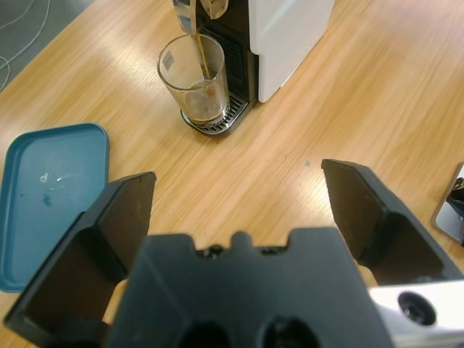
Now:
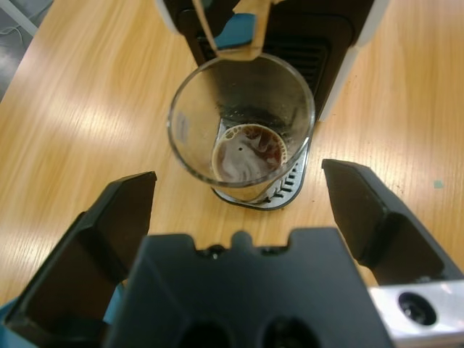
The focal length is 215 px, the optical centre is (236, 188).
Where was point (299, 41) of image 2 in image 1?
[229, 42]
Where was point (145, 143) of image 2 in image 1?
[157, 77]
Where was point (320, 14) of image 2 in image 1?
[233, 32]
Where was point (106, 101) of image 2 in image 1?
[146, 43]
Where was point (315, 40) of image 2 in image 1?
[234, 44]
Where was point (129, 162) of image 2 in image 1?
[143, 84]
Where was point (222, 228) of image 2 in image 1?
[179, 140]
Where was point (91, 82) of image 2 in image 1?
[143, 27]
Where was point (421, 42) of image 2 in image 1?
[349, 82]
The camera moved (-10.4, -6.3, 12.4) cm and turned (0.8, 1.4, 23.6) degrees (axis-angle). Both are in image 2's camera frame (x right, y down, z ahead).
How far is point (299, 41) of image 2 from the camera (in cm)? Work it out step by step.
Match in image 1: (229, 42)
Lens distortion: small
Without the rotation = (229, 42) rotated by (-0.8, -1.4, -23.6) degrees = (167, 62)
Disparity in x = 167 - 299 = -132 px
Pixels from centre = 167 - 236 = -69 px
Depth = (focal length * move right - pixels from centre * move ahead) / disparity = (215 * (-10.4) - (-69) * 12.4) / (-132) = (-2236 - (-855.6)) / (-132) = -1380.4 / (-132) = 10.5 cm
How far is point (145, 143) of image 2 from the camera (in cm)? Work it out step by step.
Match in image 1: (157, 77)
Lens distortion: small
Without the rotation = (157, 77) rotated by (-0.8, -1.4, -23.6) degrees = (114, 122)
Disparity in x = 114 - 145 = -31 px
Pixels from centre = 114 - 236 = -122 px
Depth = (focal length * move right - pixels from centre * move ahead) / disparity = (215 * (-10.4) - (-122) * 12.4) / (-31) = (-2236 - (-1512.8)) / (-31) = -723.2 / (-31) = 23.3 cm
